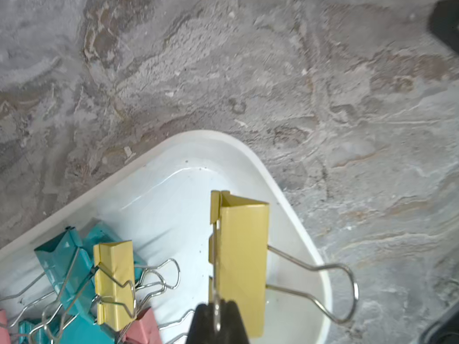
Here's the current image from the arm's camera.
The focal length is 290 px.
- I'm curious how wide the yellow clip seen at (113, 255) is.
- ~2.5 cm
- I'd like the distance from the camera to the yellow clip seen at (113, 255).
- ~20.2 cm
